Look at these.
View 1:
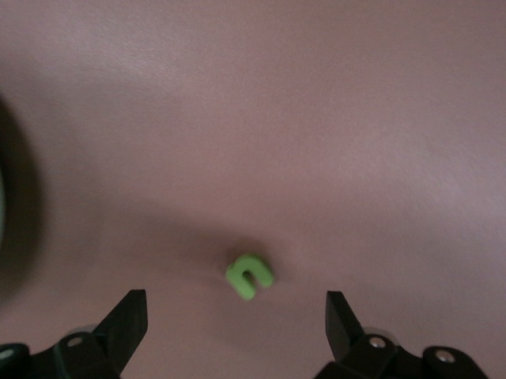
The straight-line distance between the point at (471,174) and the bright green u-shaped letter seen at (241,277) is 0.155 m.
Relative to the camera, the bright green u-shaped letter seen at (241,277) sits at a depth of 0.191 m.
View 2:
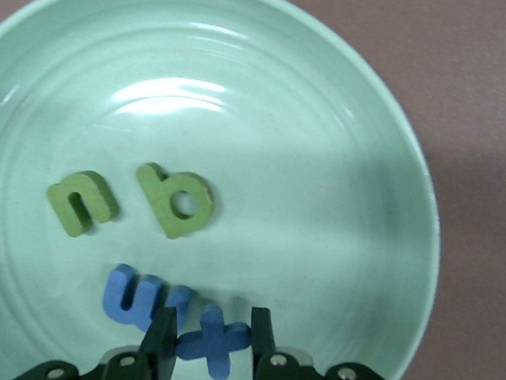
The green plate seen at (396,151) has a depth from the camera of 0.135 m.
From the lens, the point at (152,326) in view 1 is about 0.205 m away.
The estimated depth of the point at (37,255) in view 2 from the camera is 0.172 m.
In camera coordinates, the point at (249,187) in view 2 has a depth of 0.160 m.
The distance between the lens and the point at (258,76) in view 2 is 0.150 m.
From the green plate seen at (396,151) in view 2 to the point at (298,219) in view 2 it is 0.046 m.
